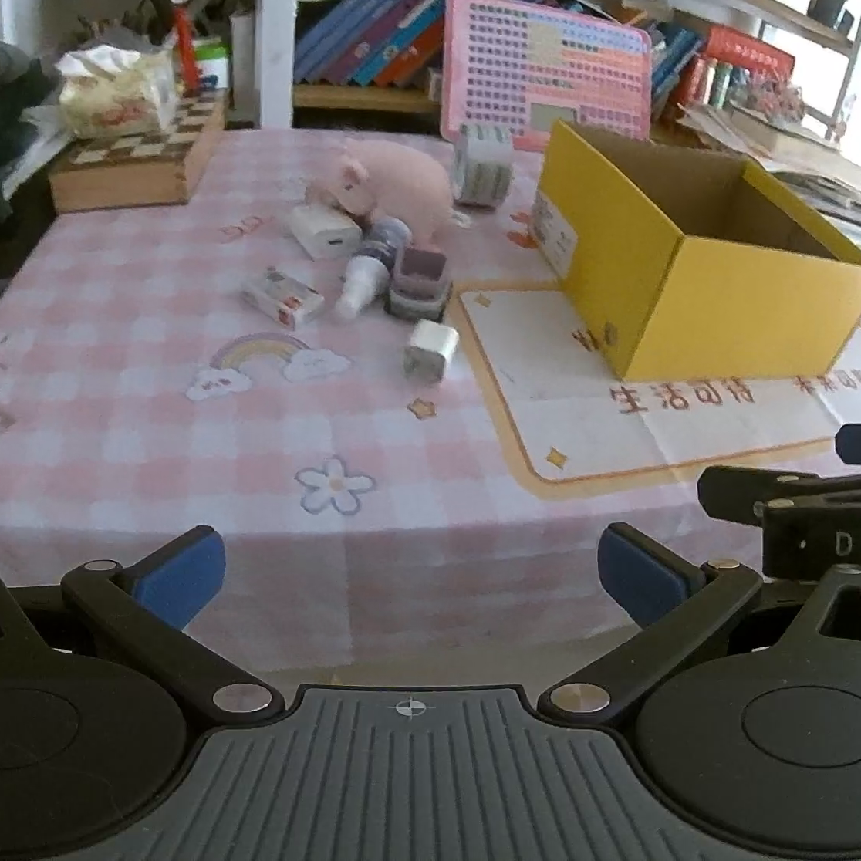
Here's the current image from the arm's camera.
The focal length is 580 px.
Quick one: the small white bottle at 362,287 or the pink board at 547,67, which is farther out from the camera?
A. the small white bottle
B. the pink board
B
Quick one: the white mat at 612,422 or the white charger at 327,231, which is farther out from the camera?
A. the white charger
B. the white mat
A
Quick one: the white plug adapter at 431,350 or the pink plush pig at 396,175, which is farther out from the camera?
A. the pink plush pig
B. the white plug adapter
A
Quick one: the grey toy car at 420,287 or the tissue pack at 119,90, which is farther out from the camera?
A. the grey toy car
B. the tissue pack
B
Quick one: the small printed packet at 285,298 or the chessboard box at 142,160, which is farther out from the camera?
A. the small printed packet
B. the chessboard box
B
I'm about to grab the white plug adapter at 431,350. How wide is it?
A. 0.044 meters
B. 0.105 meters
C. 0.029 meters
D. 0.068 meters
C
